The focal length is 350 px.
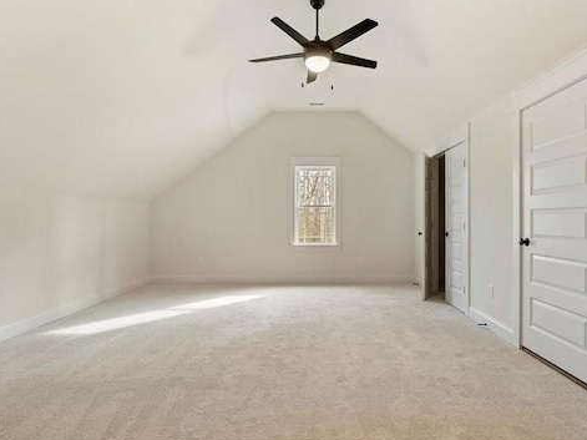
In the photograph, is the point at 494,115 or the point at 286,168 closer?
the point at 494,115

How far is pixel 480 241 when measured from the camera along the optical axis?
381cm

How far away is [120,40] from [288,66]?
2349 mm

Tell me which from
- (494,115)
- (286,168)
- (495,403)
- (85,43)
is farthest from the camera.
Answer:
(286,168)

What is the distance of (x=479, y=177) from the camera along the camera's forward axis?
3818 millimetres

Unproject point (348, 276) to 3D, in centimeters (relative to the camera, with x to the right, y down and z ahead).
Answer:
(105, 106, 662)

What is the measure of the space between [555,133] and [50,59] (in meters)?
3.73

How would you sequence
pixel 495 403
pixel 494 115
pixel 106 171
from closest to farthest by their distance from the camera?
pixel 495 403, pixel 494 115, pixel 106 171

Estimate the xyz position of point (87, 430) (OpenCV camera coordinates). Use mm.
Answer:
(-1077, 1111, 1926)

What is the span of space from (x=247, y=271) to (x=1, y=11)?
5182 millimetres

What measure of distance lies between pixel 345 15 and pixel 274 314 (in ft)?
11.0

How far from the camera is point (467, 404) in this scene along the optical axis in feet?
6.76

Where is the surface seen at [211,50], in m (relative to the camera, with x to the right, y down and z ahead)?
(-0.84, -1.74, 3.73)

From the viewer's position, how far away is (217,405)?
2.16m

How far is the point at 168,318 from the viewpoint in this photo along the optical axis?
4.25 m

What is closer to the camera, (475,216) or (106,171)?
(475,216)

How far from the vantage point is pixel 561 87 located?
248 cm

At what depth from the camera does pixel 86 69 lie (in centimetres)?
294

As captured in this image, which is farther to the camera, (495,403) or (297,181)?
(297,181)

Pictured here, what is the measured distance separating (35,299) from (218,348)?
7.40 feet

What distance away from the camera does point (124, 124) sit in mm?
3995

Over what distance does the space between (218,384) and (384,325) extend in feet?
6.48

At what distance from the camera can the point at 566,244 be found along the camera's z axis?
2.44 m
